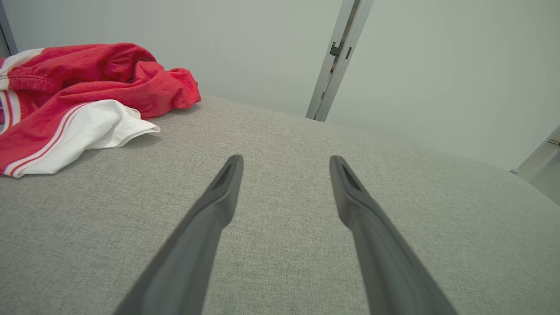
<question>Give me the depth of point column 210, row 250.
[A] 0.153 meters
[B] 0.032 meters
[C] 0.070 meters</question>
<answer>[C]</answer>
<question>Give me the depth of point column 307, row 45.
[A] 1.244 meters
[B] 0.639 meters</question>
<answer>[B]</answer>
<question>Give me the depth of point column 402, row 201.
[A] 0.144 meters
[B] 0.289 meters
[C] 0.204 meters</question>
<answer>[B]</answer>
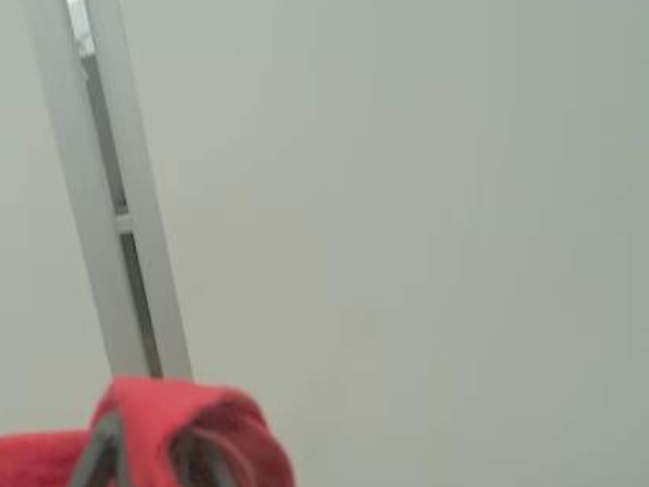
<question>Give me the depth of point column 415, row 436.
[A] 0.734 meters
[B] 1.058 meters</question>
<answer>[A]</answer>
<question>Give me the depth of point column 545, row 83.
[A] 0.687 meters
[B] 1.372 meters</question>
<answer>[A]</answer>
<question>Give me the depth of point column 551, row 220.
[A] 1.379 meters
[B] 0.701 meters</question>
<answer>[B]</answer>
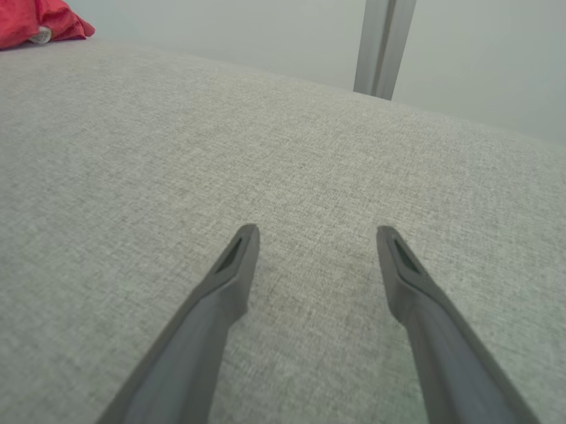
<question>Give me the depth of point column 381, row 82.
[A] 0.172 meters
[B] 0.531 meters
[C] 0.302 meters
[D] 0.098 meters</question>
<answer>[B]</answer>
<question>Give me the depth of point column 290, row 41.
[A] 0.054 meters
[B] 0.118 meters
[C] 0.562 meters
[D] 0.258 meters</question>
<answer>[C]</answer>
<question>Give me the depth of point column 447, row 259.
[A] 0.194 meters
[B] 0.113 meters</question>
<answer>[B]</answer>
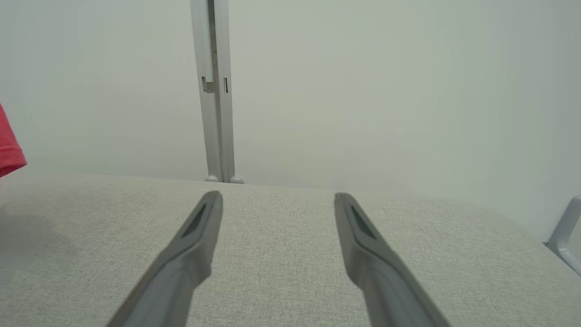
<question>Give me the depth of point column 569, row 301.
[A] 0.563 meters
[B] 0.284 meters
[C] 0.400 meters</question>
<answer>[B]</answer>
<question>Give me the depth of point column 317, row 265.
[A] 0.294 meters
[B] 0.137 meters
[C] 0.631 meters</question>
<answer>[A]</answer>
<question>Give me the depth of point column 362, row 80.
[A] 0.682 meters
[B] 2.076 meters
[C] 1.190 meters</question>
<answer>[A]</answer>
